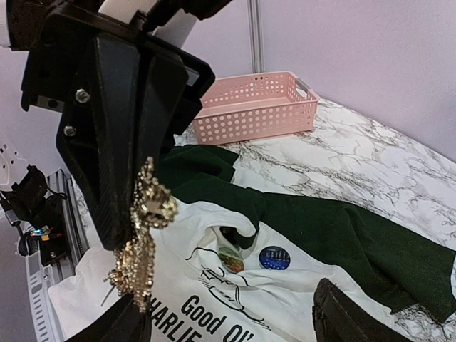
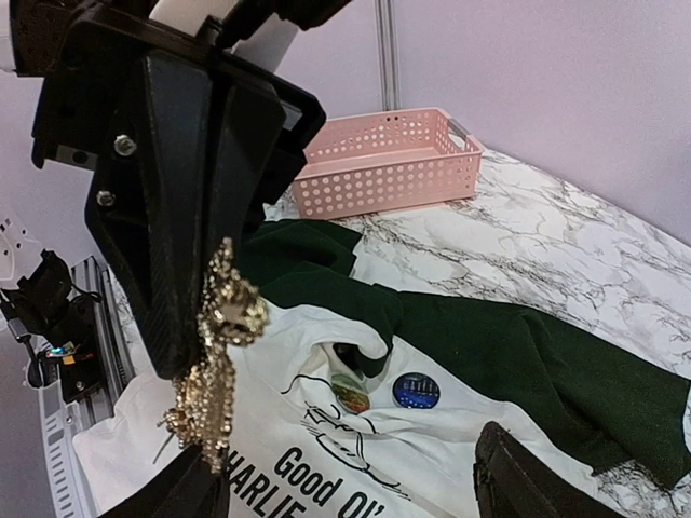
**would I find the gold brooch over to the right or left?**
left

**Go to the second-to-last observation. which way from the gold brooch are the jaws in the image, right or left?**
right

